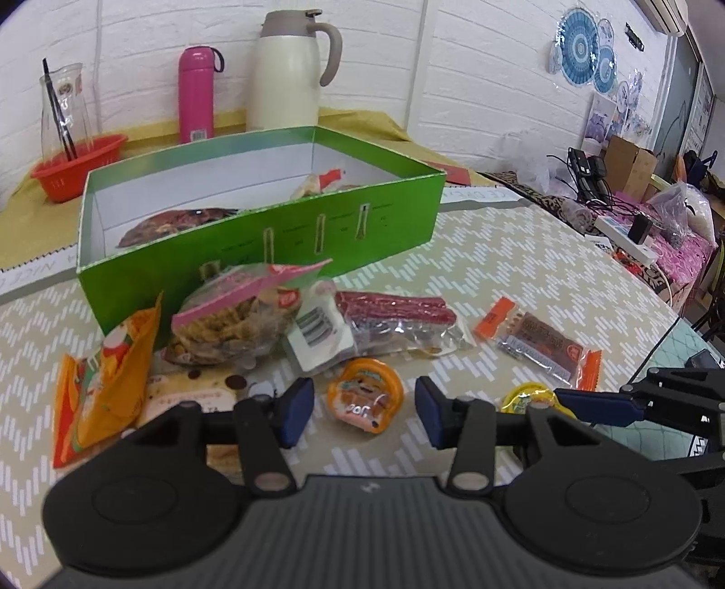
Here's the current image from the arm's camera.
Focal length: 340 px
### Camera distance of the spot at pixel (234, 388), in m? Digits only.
0.148

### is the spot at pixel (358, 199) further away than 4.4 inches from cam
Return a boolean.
True

